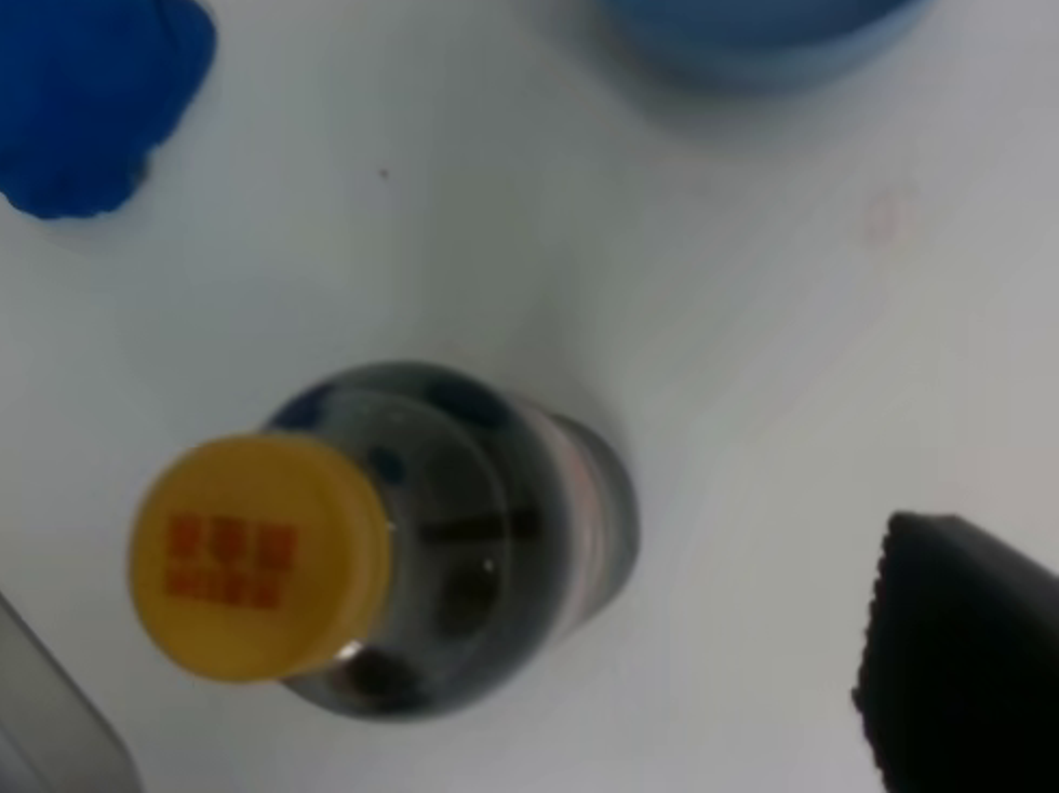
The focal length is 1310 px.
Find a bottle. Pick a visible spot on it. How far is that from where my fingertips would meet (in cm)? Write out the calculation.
Where the fingertips would meet: pixel (399, 603), depth ~ 12.0 cm
Bottle: pixel (390, 567), depth ~ 17.4 cm
Ahead = object depth - fingertip depth = 17.4 - 12.0 = 5.4 cm
Right of the fingertips ~ 0.0 cm
Down from the fingertips ~ 0.9 cm
Total distance = sqrt(ahead**2 + right**2 + down**2) = sqrt(5.4**2 + 0.0**2 + 0.9**2) = 5.5 cm
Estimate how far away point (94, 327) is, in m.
0.440
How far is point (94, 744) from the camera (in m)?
0.453
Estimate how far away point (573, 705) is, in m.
0.384
